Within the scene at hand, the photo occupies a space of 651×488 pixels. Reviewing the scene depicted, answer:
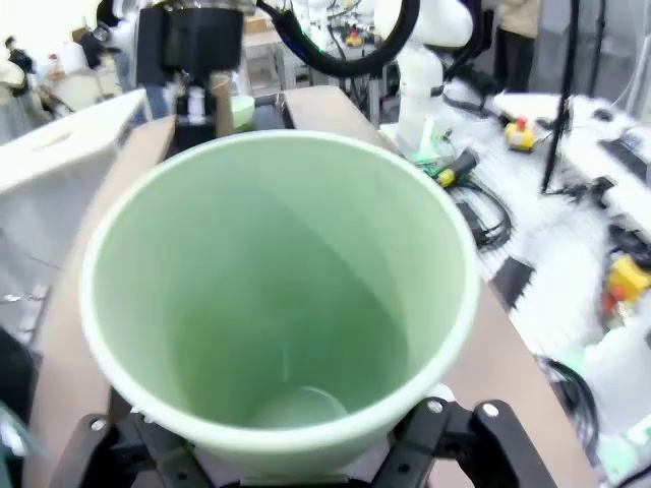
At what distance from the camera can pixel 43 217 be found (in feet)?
4.024

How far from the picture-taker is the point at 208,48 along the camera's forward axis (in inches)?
9.24

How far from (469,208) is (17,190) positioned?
4.653ft

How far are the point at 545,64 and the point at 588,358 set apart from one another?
13.448 ft

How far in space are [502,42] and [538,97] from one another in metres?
1.693

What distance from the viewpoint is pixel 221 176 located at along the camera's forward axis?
0.370 feet

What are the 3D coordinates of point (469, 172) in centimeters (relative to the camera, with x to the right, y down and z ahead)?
(38.2, -20.1, 86.3)

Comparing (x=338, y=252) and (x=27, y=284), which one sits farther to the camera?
(x=27, y=284)

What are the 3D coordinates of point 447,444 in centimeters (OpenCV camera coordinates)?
(3.6, 5.4, 8.9)

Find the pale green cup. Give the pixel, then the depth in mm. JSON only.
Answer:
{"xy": [275, 295], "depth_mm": 147}

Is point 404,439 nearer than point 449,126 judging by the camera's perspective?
Yes

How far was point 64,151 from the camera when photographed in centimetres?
100.4

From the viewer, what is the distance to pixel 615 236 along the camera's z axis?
59.2 centimetres

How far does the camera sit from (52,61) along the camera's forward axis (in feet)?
11.105

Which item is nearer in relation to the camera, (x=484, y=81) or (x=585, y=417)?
(x=585, y=417)

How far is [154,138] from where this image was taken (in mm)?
873

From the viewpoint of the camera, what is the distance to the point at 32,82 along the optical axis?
3443 mm

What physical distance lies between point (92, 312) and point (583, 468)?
0.396 meters
